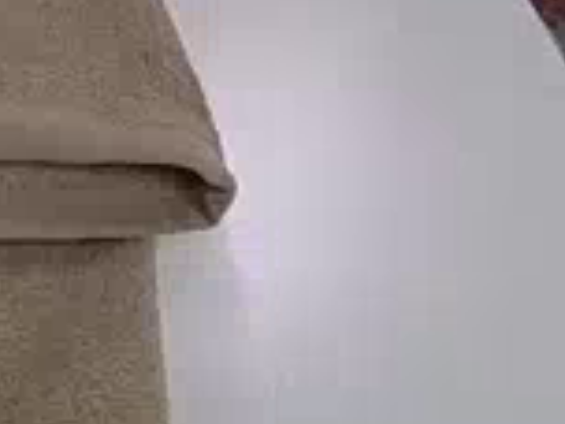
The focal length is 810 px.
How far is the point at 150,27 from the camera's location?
0.30 m

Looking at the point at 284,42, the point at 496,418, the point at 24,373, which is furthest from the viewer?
the point at 284,42

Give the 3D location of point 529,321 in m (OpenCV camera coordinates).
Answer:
(0.110, 0.049, 0.386)

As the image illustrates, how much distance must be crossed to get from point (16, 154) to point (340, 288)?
14.3 cm

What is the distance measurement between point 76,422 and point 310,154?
175 millimetres

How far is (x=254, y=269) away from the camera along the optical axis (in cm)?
31.0

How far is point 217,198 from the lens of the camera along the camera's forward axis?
0.28m

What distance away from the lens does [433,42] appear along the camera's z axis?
48.3 centimetres

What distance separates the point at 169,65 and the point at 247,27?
0.335ft

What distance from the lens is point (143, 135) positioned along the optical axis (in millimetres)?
266

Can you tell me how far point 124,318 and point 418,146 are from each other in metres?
0.21

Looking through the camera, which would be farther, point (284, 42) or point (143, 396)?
point (284, 42)

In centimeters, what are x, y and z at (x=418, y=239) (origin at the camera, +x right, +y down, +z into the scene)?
(5.9, 1.2, 37.4)

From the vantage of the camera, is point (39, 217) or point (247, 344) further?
point (247, 344)

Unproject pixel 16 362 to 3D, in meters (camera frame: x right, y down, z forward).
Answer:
(-0.077, 0.044, 0.230)

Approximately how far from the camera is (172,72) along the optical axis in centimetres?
29.7

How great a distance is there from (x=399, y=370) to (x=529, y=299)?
101 millimetres

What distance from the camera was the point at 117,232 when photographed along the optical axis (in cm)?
26.5

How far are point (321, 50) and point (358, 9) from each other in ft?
0.19

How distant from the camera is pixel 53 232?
9.93 inches

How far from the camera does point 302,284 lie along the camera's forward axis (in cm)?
32.1

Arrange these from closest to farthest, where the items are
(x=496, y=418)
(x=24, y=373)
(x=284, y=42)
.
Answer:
(x=24, y=373)
(x=496, y=418)
(x=284, y=42)
